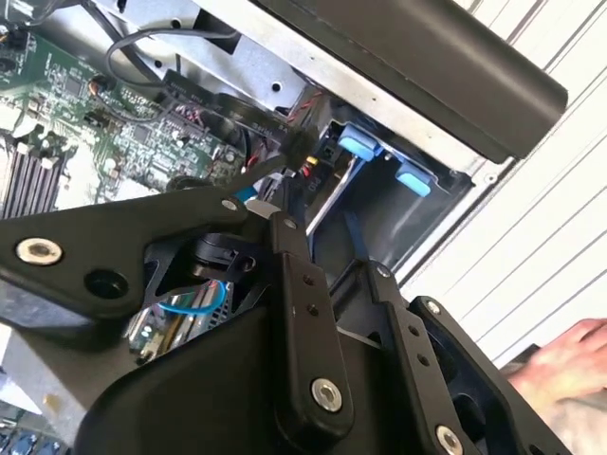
Who is nearer to the camera, pixel 574,378 or pixel 606,284? -> Pixel 606,284.
Which is the far one, pixel 138,62 or pixel 421,39? -> Pixel 138,62.
How far is pixel 564,298 from me, looking through this camera? -> 0.392 metres.
what depth is pixel 323,172 at -> 0.181 metres.
Check whether the distance from the camera to pixel 454,178 is below 0.1 metres. Return a boolean. -> False
If you measured straight from pixel 564,298 to pixel 606,284 with a ruler, what would you get? -> 0.041 metres.
